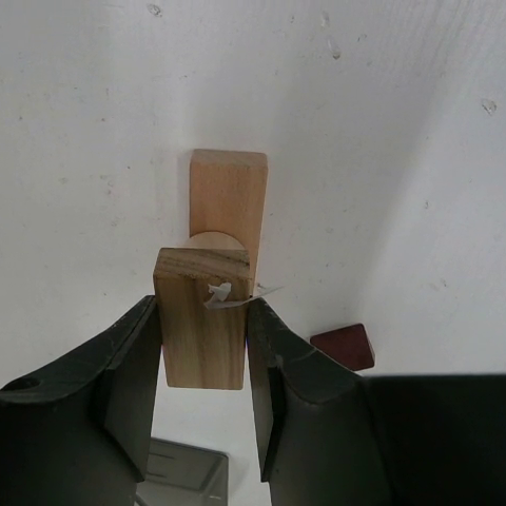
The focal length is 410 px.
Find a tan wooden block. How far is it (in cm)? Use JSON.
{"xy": [203, 341], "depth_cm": 14.0}
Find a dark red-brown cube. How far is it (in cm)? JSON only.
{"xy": [343, 347], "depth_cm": 21.3}
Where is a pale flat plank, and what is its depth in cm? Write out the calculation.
Location: (229, 188)
Endpoints: (190, 216), (262, 221)
Size in the image = sqrt((262 - 190)**2 + (221 - 216)**2) = 72 px
Physical size ~ 2.9 cm
Distance from the camera = focal length * physical size / size in the image = 410 * 2.9 / 72 = 16.5 cm
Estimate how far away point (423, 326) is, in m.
0.215
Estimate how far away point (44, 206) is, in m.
0.186
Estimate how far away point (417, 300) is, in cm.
20.5
